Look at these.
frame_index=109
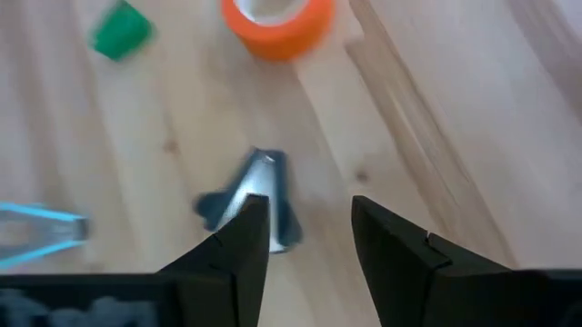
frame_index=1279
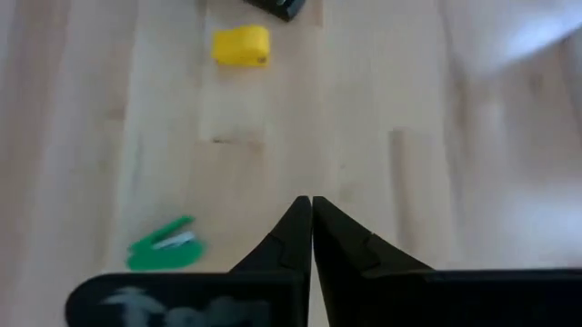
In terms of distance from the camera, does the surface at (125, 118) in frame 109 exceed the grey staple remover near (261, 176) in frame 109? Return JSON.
{"value": true}
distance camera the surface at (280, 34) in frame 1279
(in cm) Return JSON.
{"value_cm": 21.6}
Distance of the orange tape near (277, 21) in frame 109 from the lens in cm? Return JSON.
{"value_cm": 15.5}
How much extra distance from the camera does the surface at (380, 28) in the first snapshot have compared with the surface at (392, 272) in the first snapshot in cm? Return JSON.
{"value_cm": 8.8}
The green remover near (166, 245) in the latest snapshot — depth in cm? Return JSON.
{"value_cm": 16.3}
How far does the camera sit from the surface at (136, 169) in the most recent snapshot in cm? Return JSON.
{"value_cm": 18.3}
